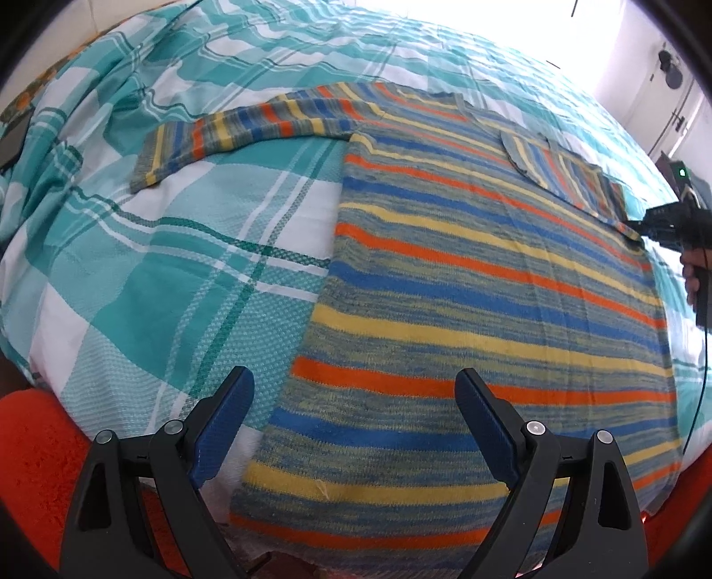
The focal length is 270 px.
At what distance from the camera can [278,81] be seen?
27.3 centimetres

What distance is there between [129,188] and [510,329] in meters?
0.32

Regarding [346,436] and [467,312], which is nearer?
[346,436]

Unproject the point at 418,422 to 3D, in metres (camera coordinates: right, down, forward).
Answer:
(0.030, 0.056, 0.112)

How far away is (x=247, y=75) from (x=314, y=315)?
38.1 cm

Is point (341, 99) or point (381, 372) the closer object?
point (381, 372)

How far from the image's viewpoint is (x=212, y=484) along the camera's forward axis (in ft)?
0.29

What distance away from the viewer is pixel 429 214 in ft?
0.58

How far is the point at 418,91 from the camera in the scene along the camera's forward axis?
11.52 inches

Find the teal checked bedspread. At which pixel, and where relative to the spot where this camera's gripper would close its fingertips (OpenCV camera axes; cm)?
[187,267], offset (-9.6, -5.2, 0.9)

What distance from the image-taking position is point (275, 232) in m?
0.16

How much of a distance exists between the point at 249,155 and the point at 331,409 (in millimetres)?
203

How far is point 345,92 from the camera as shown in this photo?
262 mm

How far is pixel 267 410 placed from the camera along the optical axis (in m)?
0.11

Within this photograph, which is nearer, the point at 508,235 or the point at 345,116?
the point at 508,235

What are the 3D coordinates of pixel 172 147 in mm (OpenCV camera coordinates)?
(-184, -152, 206)

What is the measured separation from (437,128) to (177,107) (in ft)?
1.04

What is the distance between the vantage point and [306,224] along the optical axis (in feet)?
0.54
